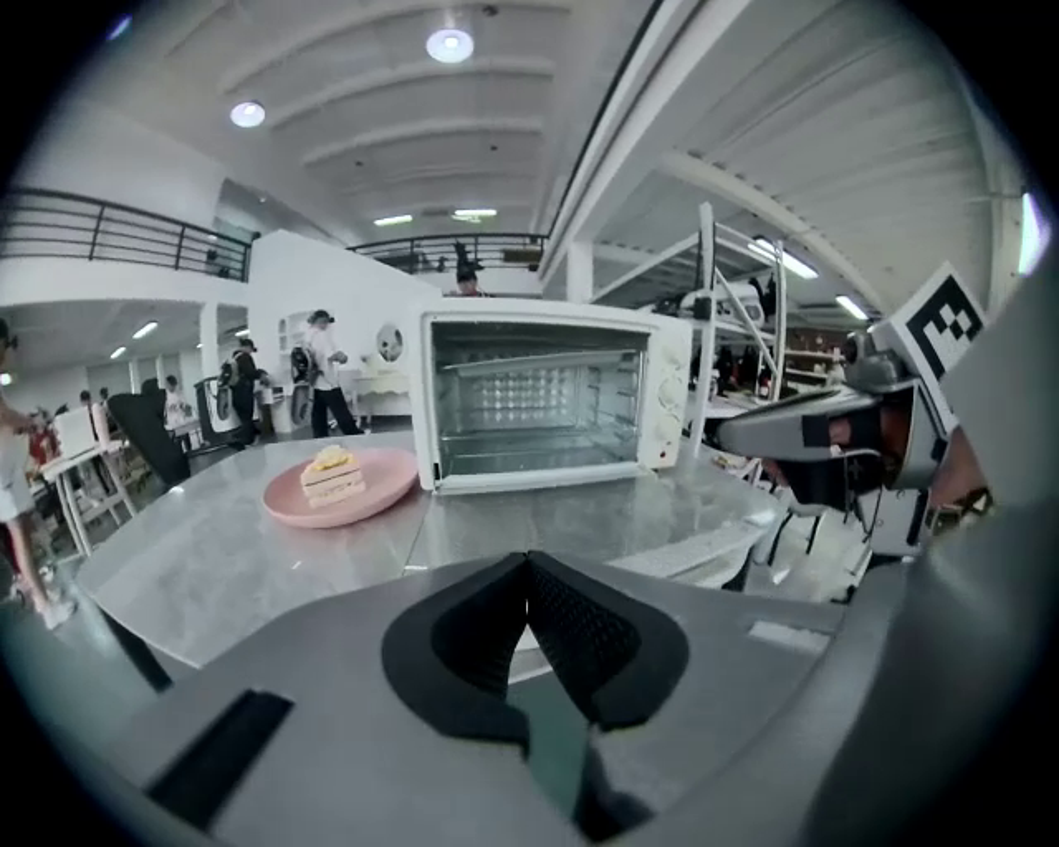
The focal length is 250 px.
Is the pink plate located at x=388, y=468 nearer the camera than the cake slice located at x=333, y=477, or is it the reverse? The cake slice is closer.
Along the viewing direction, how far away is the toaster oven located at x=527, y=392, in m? 0.562 metres, roughly.
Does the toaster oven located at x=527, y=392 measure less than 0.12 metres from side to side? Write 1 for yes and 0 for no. 0
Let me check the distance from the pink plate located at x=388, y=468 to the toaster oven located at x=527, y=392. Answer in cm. ~32.7 centimetres
